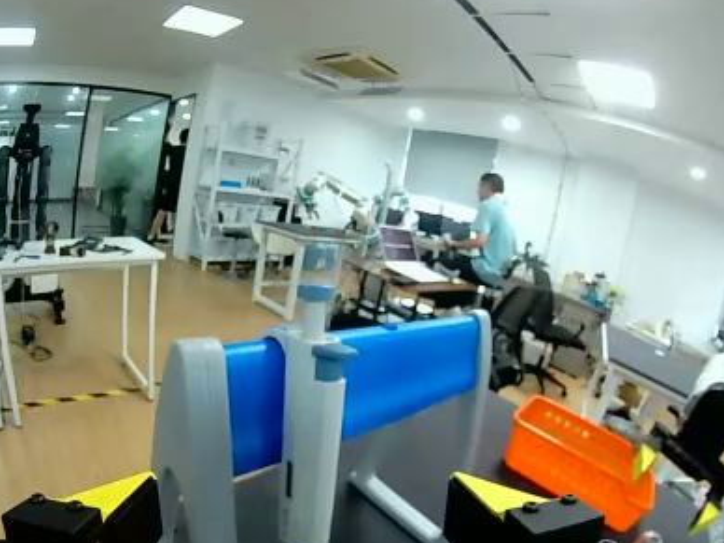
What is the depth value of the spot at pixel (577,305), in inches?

136.7 in

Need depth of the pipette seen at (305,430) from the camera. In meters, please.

0.178 m

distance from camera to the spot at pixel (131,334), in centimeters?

228.9 cm

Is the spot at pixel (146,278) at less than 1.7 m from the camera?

Nope

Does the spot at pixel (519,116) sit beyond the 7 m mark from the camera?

Nope

